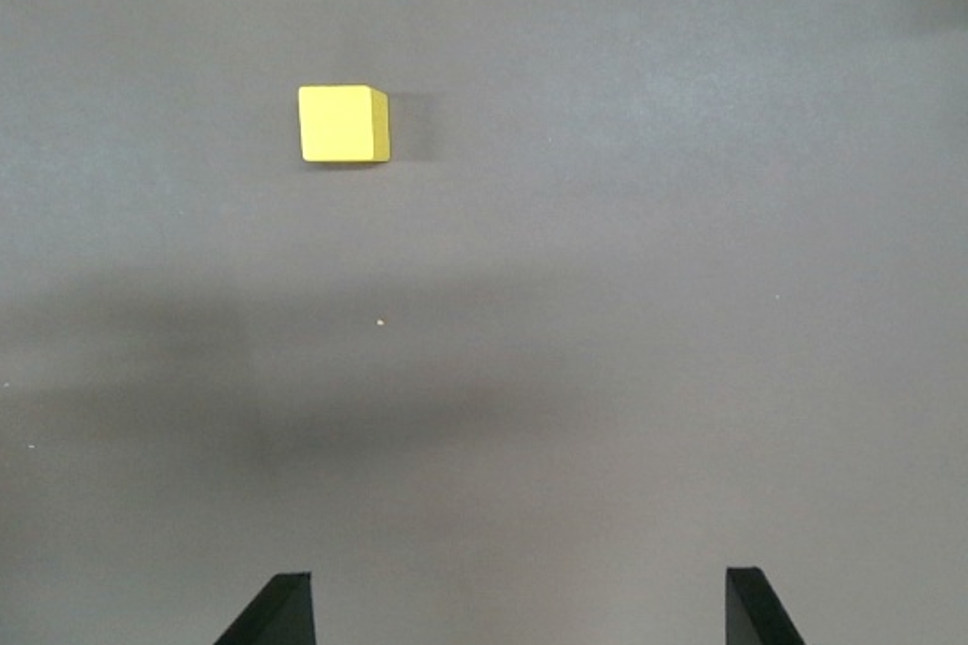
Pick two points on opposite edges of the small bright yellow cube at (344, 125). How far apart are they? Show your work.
Physical size ≈ 5.0 cm
Edge pixels: (344, 86), (344, 162)
Size in pixels = 162 − 86 = 76 px
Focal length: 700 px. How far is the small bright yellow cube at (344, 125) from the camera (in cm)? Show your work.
Depth = focal length × physical size ÷ size in pixels = 700 × 5.0 ÷ 76 = 46.1 cm
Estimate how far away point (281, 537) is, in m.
0.59
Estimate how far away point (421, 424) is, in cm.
57.1
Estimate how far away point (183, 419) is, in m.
0.57
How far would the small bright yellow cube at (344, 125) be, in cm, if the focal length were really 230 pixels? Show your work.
Depth = focal length × physical size ÷ size in pixels = 230 × 5.0 ÷ 76 = 15.1 cm
